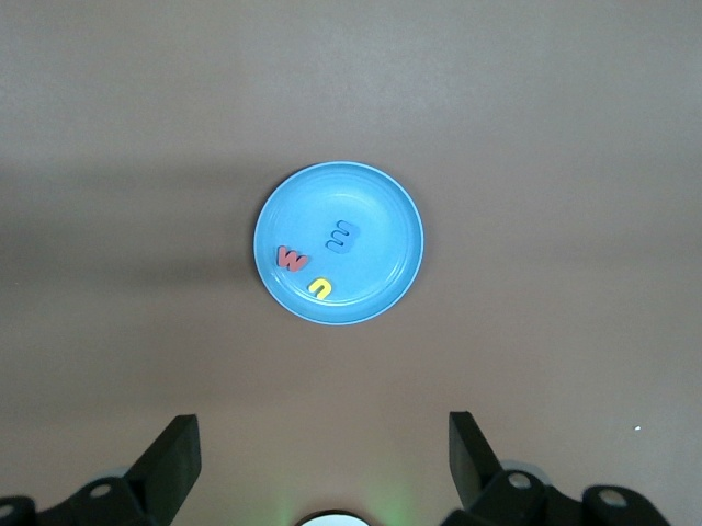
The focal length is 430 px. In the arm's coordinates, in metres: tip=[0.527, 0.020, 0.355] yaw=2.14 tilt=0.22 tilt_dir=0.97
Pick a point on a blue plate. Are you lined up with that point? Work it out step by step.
Blue plate: at (380, 214)
Where the gripper would land: (313, 221)
Offset right in the image ≈ 0.078 m
Offset up in the image ≈ 0.006 m
Image right, in the arm's axes = (cos(yaw), sin(yaw)) = (cos(2.14), sin(2.14)) = (-0.539, 0.842)
Image up, in the arm's axes = (-sin(yaw), cos(yaw)) = (-0.842, -0.539)
Move = offset right × image right + offset up × image up = 0.078 × (-0.539, 0.842) + 0.006 × (-0.842, -0.539) = (-0.047, 0.062) m
Goal = tip + move = (0.527, 0.020) + (-0.047, 0.062) = (0.480, 0.082) m
Length of the move = √((-0.047)² + 0.062²) = 0.078 m
Lined up (within 0.02 m)? 0.078 ≥ 0.02, so no
